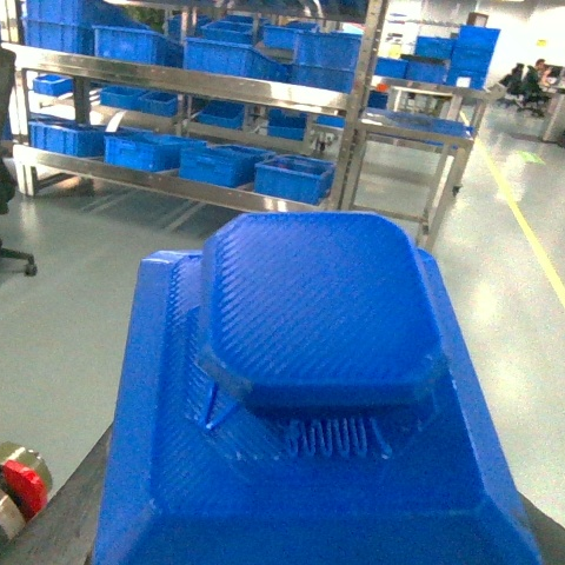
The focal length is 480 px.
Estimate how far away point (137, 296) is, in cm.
7.7
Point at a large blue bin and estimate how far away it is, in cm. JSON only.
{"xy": [303, 423], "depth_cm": 6.2}
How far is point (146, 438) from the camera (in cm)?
6.4
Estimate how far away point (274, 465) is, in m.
0.061
